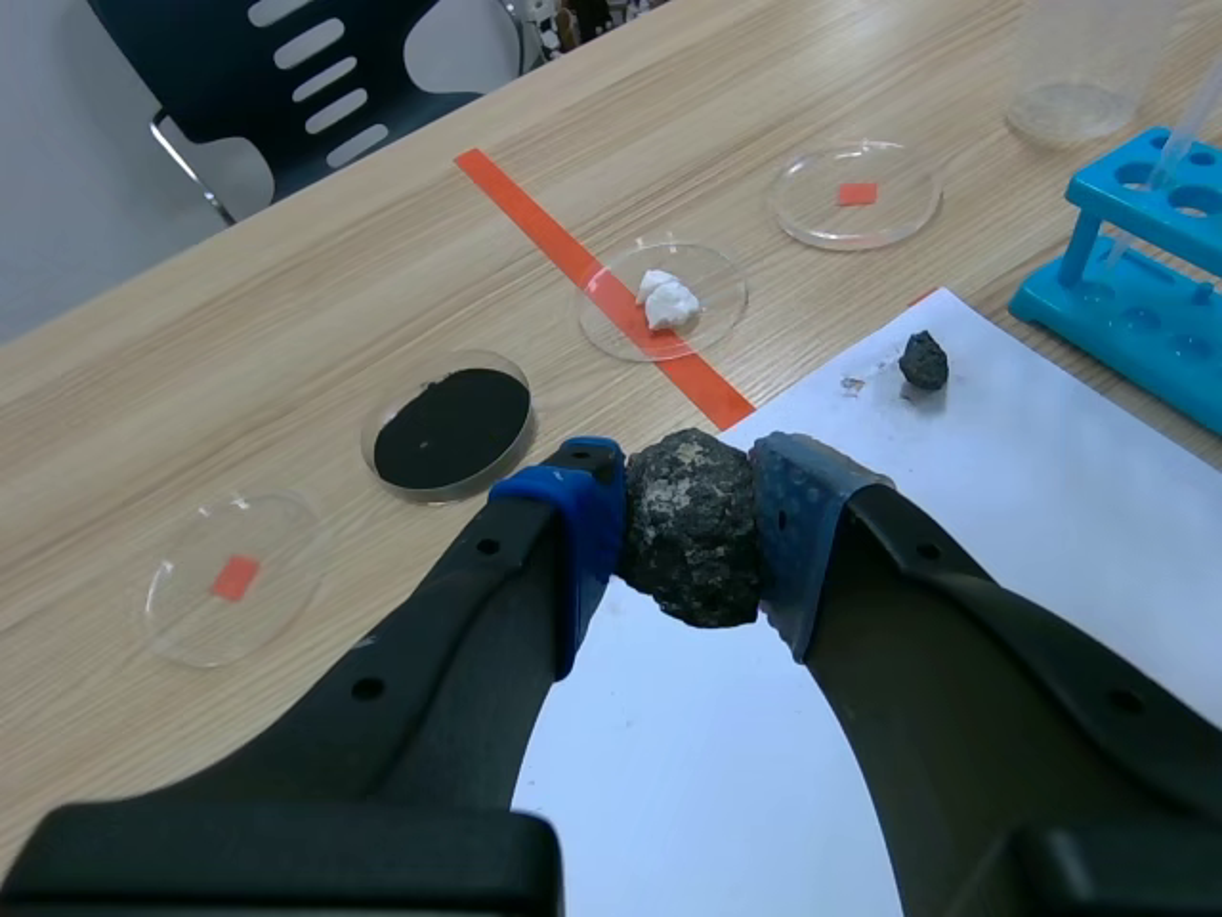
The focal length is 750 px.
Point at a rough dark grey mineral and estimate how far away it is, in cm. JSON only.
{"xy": [690, 545], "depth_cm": 12.7}
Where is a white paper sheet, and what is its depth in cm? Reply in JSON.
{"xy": [690, 768], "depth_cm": 25.7}
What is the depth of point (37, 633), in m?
0.346
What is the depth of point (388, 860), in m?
0.048
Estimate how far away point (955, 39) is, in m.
0.487
